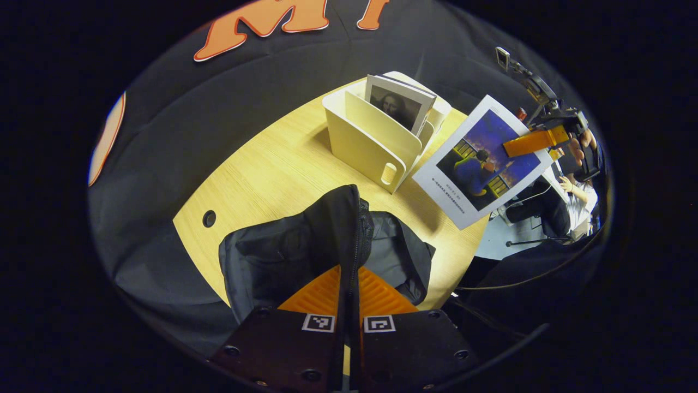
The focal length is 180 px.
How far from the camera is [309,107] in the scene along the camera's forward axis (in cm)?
59.7

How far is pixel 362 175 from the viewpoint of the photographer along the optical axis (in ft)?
1.586

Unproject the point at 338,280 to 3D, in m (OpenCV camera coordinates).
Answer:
(-0.006, 0.062, 0.107)

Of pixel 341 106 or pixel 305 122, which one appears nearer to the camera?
pixel 341 106

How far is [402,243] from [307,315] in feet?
1.127

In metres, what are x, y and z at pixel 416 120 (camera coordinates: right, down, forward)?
(0.173, -0.224, 0.370)

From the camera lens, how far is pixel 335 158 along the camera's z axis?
50.6cm

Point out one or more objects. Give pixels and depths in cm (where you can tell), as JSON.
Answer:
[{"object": "white bookshelf", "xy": [371, 147], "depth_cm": 34.3}, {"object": "portrait cover", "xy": [397, 103], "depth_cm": 35.7}, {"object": "wooden worktop", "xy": [272, 169], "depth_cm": 49.4}, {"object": "black schoolbag", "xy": [283, 256], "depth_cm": 35.0}, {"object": "blue cover", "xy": [482, 161]}]

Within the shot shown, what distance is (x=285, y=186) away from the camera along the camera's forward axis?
1.547 ft

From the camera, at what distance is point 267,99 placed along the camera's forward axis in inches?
17.05

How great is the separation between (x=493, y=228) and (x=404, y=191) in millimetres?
1305

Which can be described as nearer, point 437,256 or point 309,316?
point 309,316

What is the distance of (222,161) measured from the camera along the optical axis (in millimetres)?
484

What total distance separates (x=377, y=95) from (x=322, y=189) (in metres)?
0.323

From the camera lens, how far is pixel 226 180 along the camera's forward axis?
1.573ft

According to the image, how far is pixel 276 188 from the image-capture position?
47.0 cm

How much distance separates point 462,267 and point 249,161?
75.4 centimetres

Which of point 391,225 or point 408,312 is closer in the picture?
point 408,312
